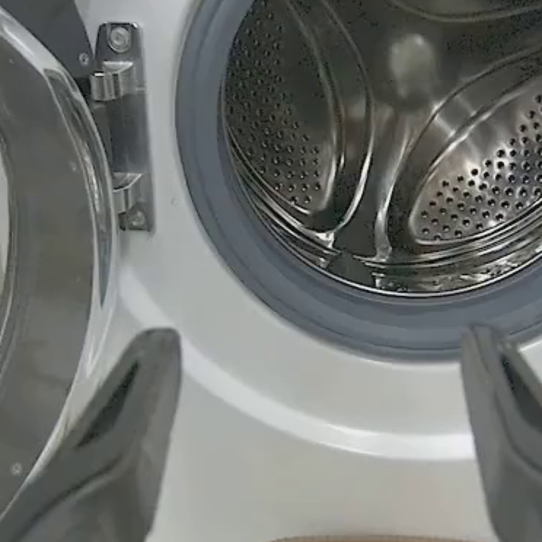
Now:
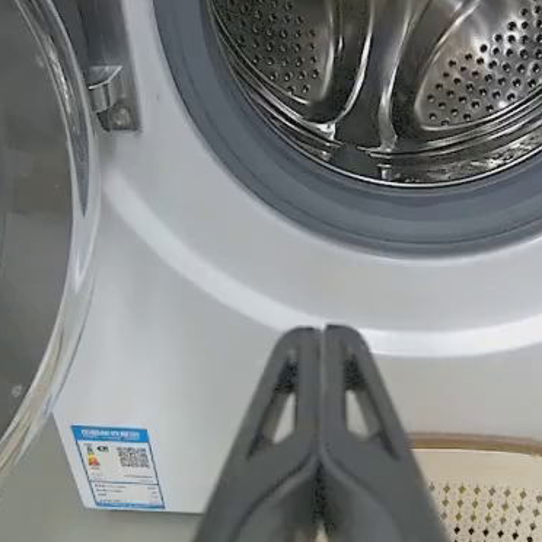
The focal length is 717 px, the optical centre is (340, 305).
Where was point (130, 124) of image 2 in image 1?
[144, 225]
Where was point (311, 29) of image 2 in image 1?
[315, 147]
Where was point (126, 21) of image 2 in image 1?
[149, 134]
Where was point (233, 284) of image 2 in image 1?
[228, 379]
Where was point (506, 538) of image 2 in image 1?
out of view
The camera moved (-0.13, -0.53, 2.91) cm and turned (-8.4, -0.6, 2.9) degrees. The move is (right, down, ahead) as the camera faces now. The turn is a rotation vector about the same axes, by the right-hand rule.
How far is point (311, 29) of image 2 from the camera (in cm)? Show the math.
Same point in image 1: (315, 147)
Lens distortion: small
With the camera's turn undone = (315, 147) rotated by (8.4, 0.6, -2.9) degrees = (311, 34)
Parallax in y = 34 - 29 = 5 px, too small to triangulate
Depth ~ 73.8 cm
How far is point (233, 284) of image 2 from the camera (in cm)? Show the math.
Same point in image 1: (228, 379)
Lens distortion: small
With the camera's turn undone = (228, 379) rotated by (8.4, 0.6, -2.9) degrees = (237, 279)
Parallax in y = 279 - 284 = -5 px, too small to triangulate
Depth ~ 53.3 cm
